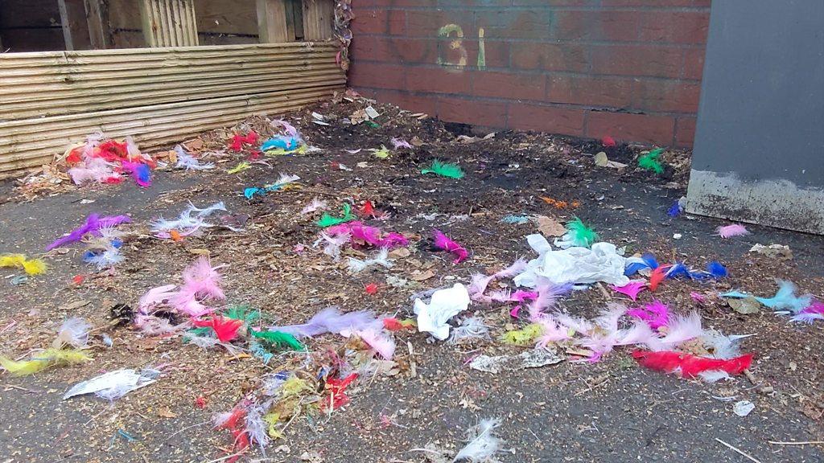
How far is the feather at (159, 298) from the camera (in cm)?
264.5
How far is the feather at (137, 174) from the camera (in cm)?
446.5
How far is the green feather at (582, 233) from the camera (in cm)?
321.1
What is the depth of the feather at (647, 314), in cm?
242.8
